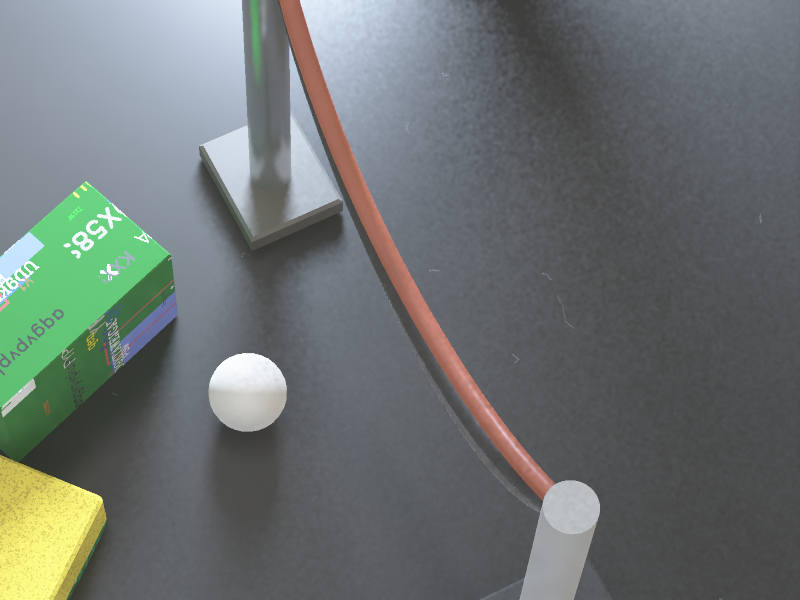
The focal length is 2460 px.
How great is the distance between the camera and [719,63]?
1.469 metres

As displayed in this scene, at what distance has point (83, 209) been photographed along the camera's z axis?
1326 millimetres

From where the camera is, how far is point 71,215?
1324 mm

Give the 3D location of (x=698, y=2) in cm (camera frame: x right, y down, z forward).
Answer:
(18.0, -18.0, 148.7)

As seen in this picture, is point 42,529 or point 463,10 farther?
point 463,10

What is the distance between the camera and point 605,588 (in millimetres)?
1310

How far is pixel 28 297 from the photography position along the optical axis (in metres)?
1.303

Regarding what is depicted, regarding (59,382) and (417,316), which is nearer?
(417,316)

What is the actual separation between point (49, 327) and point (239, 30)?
0.261 metres

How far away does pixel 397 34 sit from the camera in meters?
1.470

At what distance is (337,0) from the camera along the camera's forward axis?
147.9cm

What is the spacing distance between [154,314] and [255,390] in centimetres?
7.8

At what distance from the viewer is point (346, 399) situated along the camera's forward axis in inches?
53.82

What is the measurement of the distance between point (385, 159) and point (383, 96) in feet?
0.139

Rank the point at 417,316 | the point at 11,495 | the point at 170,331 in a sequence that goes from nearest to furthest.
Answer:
the point at 417,316
the point at 11,495
the point at 170,331

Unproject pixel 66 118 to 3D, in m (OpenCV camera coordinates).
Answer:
(-0.195, -0.106, 1.438)

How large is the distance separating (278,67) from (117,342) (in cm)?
17.9
